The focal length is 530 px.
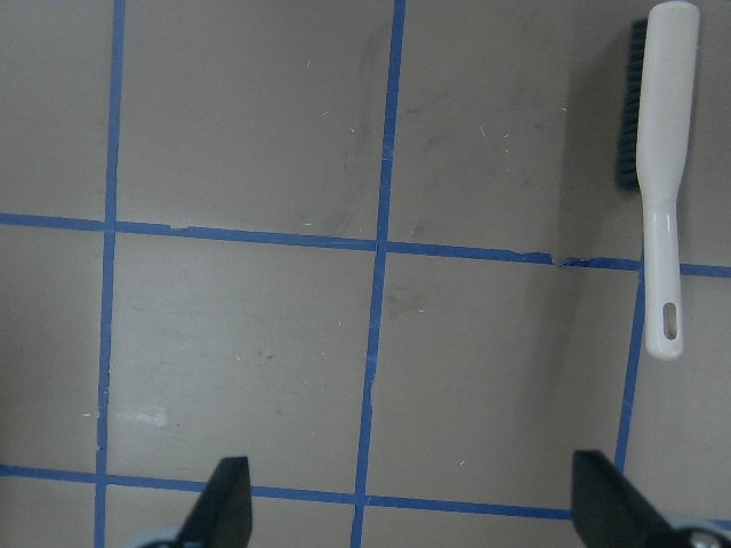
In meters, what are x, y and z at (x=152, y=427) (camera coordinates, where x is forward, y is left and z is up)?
(0.494, 0.200, -0.142)

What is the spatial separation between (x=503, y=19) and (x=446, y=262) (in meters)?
0.21

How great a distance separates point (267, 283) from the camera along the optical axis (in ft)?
1.57

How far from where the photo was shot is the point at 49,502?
1.648ft

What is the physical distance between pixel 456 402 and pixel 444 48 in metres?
0.32

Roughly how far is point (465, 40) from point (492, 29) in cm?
2.5

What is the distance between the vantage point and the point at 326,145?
18.36 inches

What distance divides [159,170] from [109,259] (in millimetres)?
93

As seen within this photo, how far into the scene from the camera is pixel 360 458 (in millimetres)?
495

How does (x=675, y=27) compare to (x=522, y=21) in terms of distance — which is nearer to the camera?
(x=675, y=27)

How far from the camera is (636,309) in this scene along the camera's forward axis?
479mm

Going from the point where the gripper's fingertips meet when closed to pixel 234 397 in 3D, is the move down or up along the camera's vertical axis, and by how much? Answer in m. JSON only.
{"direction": "down", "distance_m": 0.055}

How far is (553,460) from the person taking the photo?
49.4 centimetres

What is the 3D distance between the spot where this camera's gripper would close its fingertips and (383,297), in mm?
322

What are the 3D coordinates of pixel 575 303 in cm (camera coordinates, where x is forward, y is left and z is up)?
(47.9, -18.8, -2.5)

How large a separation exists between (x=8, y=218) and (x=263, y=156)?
237mm

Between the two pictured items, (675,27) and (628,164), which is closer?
(675,27)

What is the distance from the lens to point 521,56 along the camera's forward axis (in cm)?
45.7

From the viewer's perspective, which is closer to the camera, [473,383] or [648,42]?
[648,42]

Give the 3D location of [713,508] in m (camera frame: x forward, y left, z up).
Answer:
(0.497, -0.327, -0.220)

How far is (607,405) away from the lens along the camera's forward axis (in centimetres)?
48.8

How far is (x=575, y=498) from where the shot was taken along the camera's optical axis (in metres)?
0.14

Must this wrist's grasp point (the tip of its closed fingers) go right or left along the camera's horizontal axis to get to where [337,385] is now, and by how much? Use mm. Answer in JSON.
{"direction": "left", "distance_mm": 39}

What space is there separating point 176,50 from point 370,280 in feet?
0.86

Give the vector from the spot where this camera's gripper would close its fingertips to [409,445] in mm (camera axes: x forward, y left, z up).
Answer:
(333, -27, -101)
